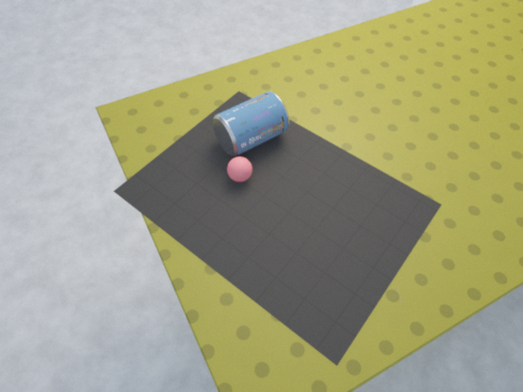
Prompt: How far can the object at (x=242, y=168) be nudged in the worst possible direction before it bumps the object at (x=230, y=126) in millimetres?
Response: 8 mm.

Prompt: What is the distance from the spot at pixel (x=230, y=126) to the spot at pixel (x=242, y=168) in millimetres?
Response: 68 mm.

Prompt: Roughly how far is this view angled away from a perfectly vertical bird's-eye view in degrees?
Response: 35°.

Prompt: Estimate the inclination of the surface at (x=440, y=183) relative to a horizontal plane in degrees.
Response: 0°.

